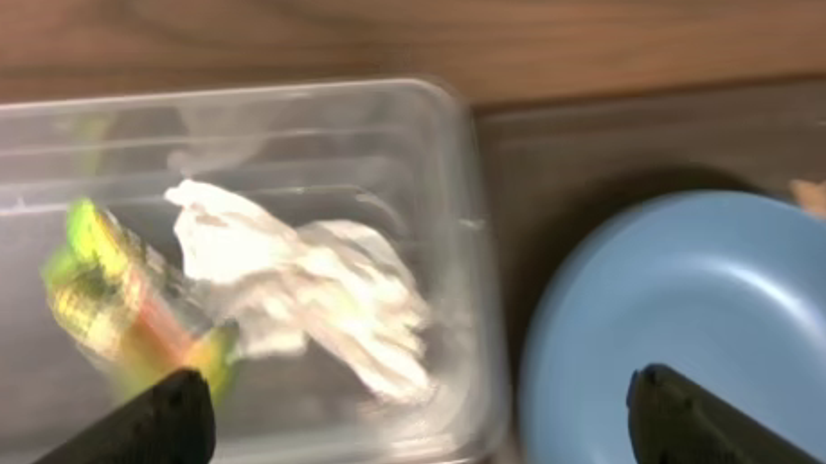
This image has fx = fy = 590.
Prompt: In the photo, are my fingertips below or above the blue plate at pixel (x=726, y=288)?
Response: Below.

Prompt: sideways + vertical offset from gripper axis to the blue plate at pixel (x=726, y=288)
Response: Right: 16.5 cm, then down: 10.9 cm.

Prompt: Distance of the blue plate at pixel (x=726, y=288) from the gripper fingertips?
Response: 27.0 cm.

